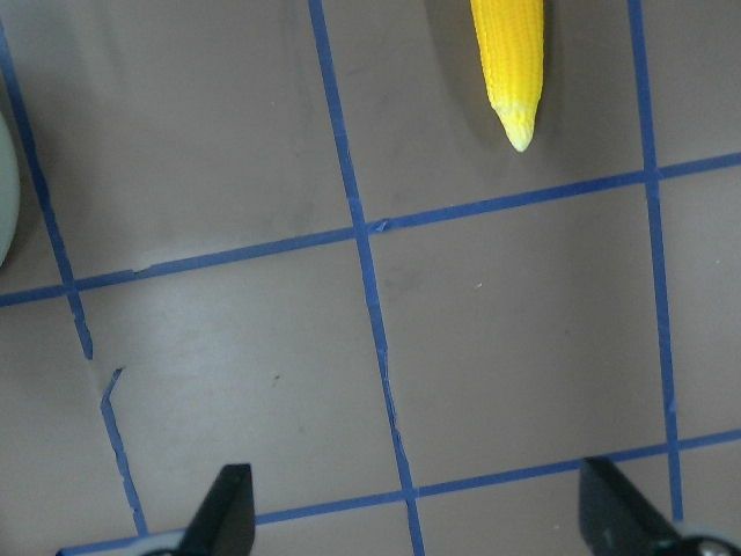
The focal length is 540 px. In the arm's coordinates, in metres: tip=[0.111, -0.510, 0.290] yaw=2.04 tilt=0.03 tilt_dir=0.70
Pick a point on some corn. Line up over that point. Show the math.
Corn: at (507, 23)
Spot straight below the gripper: (387, 302)
Offset right in the picture ~ 0.084 m
Offset up in the picture ~ 0.199 m
Picture right, in the arm's axes = (cos(yaw), sin(yaw)) = (cos(2.04), sin(2.04)) = (-0.452, 0.892)
Picture up, in the arm's axes = (-sin(yaw), cos(yaw)) = (-0.892, -0.452)
Move = offset right * picture right + offset up * picture up = 0.084 * (-0.452, 0.892) + 0.199 * (-0.892, -0.452) = (-0.215, -0.015) m
Goal = tip + move = (0.111, -0.510) + (-0.215, -0.015) = (-0.104, -0.525) m
Length of the move = sqrt((-0.215)**2 + (-0.015)**2) = 0.216 m
Lined up before the move (within 0.02 m)? 0.216 >= 0.02, so no
